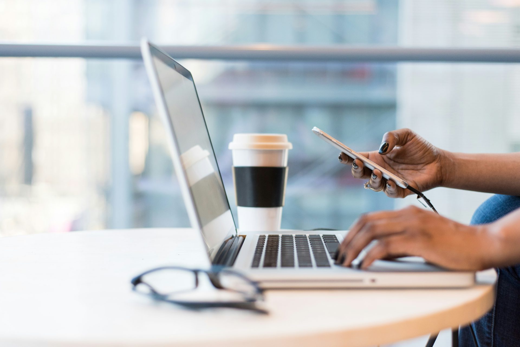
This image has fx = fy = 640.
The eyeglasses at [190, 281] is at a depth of 0.604 metres.
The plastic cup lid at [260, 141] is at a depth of 0.895 metres.
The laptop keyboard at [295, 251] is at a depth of 0.657 metres.
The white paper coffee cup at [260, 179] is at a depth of 0.907 metres.
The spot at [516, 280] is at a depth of 0.813 metres.
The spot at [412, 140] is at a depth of 0.933 metres.
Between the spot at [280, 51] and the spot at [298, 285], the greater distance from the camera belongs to the spot at [280, 51].
